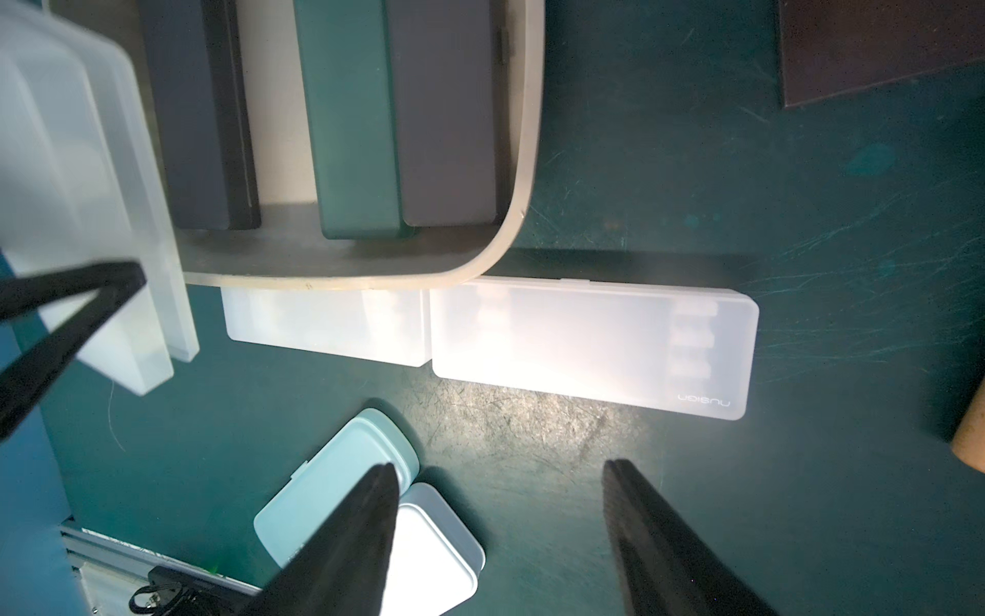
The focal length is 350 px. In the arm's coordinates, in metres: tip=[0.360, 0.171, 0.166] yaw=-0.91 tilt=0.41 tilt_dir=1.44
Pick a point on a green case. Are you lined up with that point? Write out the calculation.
Green case: at (340, 26)
Where the gripper would land: (561, 347)
Offset right in the picture ≈ -0.141 m
Offset up in the picture ≈ 0.185 m
Picture right, in the arm's axes = (cos(yaw), sin(yaw)) = (cos(-0.91), sin(-0.91)) = (0.614, -0.790)
Picture up, in the arm's axes = (-sin(yaw), cos(yaw)) = (0.790, 0.614)
Move = offset right · picture right + offset up · picture up = -0.141 · (0.614, -0.790) + 0.185 · (0.790, 0.614) = (0.060, 0.225) m
Goal = tip + move = (0.360, 0.171) + (0.060, 0.225) = (0.420, 0.396) m
Length of the move = √(0.060² + 0.225²) = 0.233 m
Lined up (within 0.02 m)? 0.233 ≥ 0.02, so no
